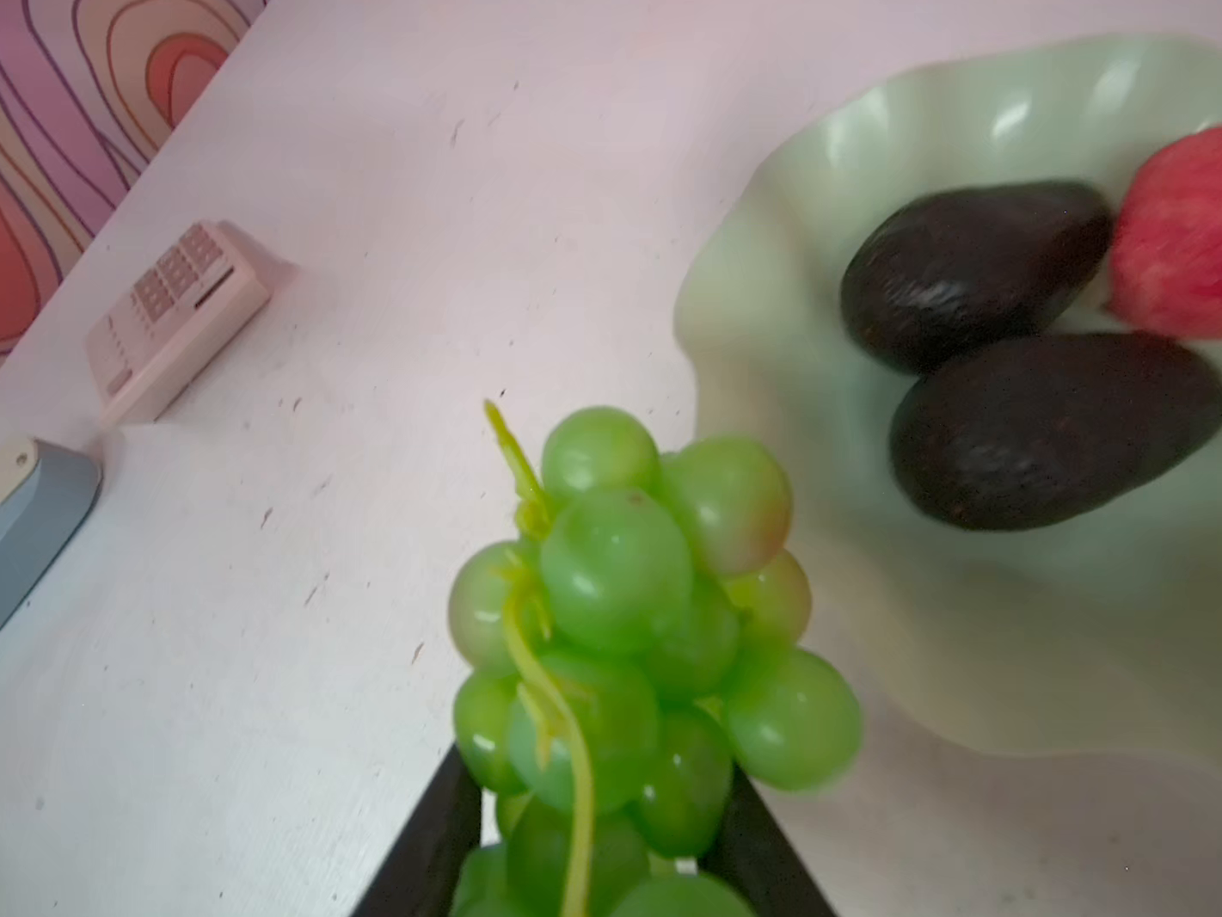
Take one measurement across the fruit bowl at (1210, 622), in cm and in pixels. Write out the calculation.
Physical size ~ 22.2 cm
Edge pixels: (1056, 45), (1056, 752)
Size in pixels = 752 - 45 = 707 px
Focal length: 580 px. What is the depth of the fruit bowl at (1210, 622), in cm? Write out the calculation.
Distance = focal length * physical size / size in pixels = 580 * 22.2 / 707 = 18.2 cm
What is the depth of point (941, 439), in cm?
18.5
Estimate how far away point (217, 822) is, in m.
0.257
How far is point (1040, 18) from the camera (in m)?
0.296
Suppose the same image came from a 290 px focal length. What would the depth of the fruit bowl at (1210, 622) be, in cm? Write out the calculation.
Distance = focal length * physical size / size in pixels = 290 * 22.2 / 707 = 9.1 cm
